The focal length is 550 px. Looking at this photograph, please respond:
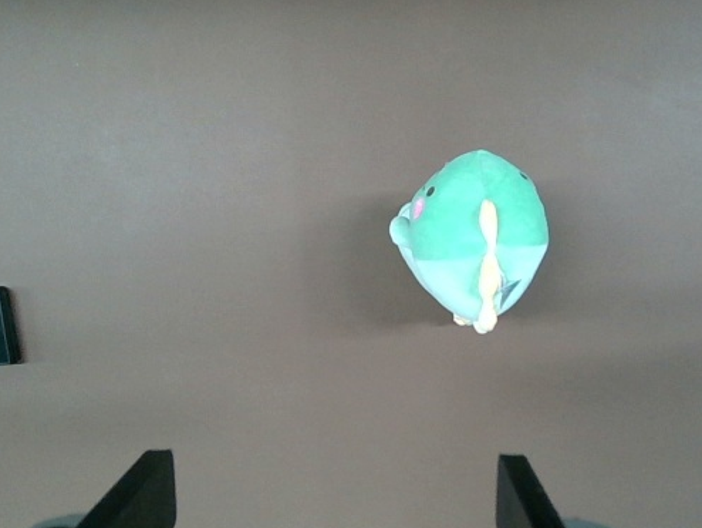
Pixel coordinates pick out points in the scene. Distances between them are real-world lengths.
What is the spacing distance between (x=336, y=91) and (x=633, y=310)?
0.38 m

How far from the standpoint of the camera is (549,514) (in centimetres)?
11.5

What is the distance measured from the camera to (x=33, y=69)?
0.58m

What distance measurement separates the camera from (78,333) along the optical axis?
0.60m

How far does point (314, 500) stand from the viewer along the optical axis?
60.3cm

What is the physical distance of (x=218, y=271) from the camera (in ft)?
1.91

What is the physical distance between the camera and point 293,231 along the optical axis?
57.1 cm

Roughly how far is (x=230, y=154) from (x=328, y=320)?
0.651 feet

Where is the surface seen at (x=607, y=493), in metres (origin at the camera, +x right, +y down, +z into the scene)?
(0.275, 0.246, 0.572)

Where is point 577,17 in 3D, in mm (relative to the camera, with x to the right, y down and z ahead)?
(221, -240, 524)

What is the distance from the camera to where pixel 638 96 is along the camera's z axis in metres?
0.53

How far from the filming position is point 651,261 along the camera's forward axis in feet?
1.78

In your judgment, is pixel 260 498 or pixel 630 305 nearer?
pixel 630 305

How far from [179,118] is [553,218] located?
15.48 inches

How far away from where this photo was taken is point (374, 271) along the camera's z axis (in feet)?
1.86

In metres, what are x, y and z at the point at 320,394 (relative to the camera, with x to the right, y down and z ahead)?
(-0.032, 0.140, 0.589)

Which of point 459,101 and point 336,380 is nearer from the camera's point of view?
point 459,101

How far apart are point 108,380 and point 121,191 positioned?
0.21 m

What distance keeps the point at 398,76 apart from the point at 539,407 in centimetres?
37.1

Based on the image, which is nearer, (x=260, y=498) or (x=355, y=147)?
(x=355, y=147)

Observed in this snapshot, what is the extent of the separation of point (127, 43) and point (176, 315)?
0.925 feet
